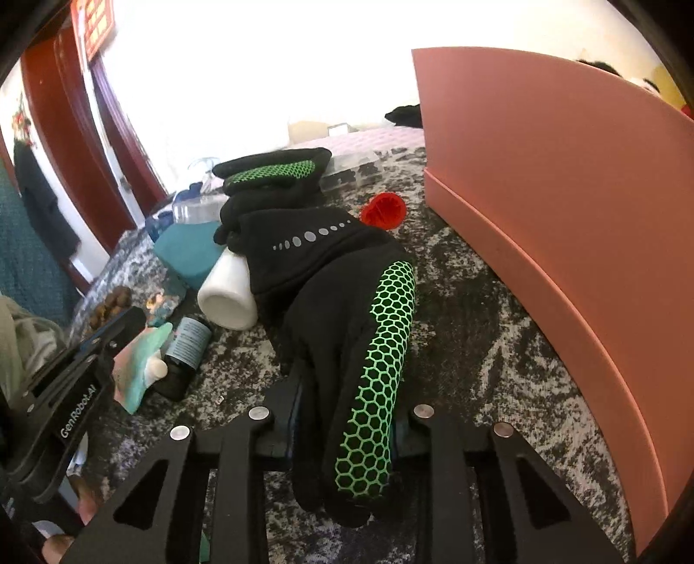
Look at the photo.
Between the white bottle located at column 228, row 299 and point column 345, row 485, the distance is 12.2 cm.
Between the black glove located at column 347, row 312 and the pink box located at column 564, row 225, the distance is 10.2 cm.
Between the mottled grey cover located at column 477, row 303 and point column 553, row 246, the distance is 6.0 cm.
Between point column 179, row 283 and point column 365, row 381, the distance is 23.2 cm.
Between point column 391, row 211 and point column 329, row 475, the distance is 16.1 cm.
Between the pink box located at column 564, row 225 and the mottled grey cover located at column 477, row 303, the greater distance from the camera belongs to the mottled grey cover.
